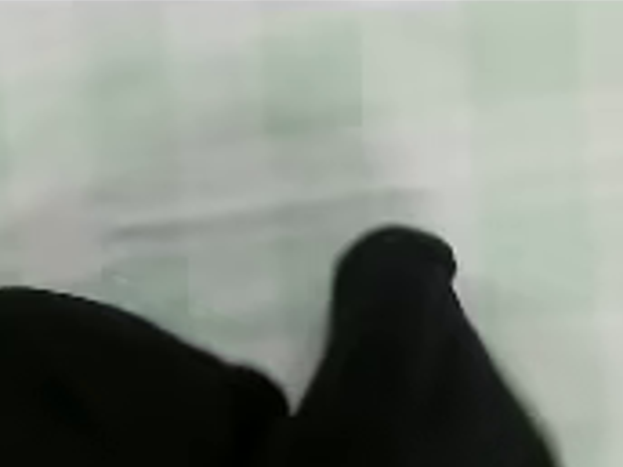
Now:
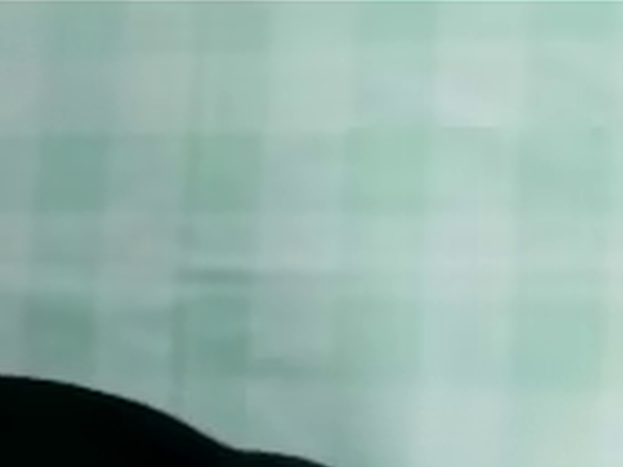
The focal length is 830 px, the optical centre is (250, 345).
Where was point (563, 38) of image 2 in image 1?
out of view
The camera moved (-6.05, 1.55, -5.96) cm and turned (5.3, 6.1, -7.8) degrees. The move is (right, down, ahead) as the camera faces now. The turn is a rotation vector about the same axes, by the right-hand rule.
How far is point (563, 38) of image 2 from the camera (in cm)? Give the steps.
In image 1: out of view, so can't triangulate
Depth: about 38.9 cm
